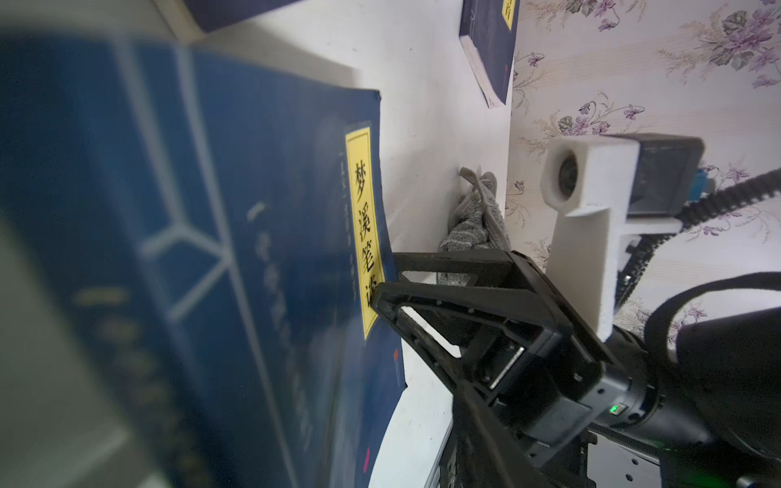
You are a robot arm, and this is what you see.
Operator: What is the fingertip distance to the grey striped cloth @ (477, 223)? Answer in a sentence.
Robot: The Euclidean distance from the gripper fingertips to the grey striped cloth @ (477, 223) is 199 millimetres.
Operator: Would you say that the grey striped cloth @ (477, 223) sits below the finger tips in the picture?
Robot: No.
